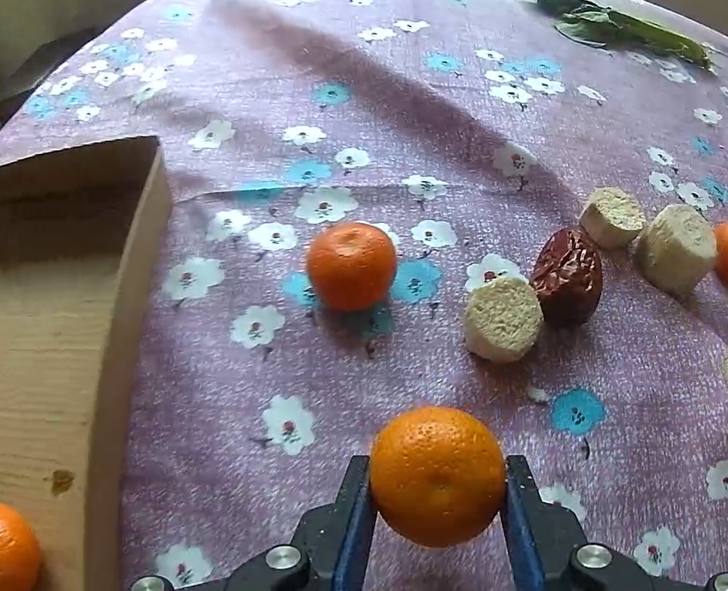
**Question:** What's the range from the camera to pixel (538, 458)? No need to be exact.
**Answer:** Around 14 centimeters.

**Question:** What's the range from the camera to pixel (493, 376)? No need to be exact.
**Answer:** Around 16 centimeters.

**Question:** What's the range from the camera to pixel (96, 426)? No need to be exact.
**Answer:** Around 12 centimeters.

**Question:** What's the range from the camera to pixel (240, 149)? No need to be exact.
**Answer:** Around 24 centimeters.

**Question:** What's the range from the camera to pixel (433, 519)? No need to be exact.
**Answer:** Around 9 centimeters.

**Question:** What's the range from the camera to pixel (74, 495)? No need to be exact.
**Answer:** Around 14 centimeters.

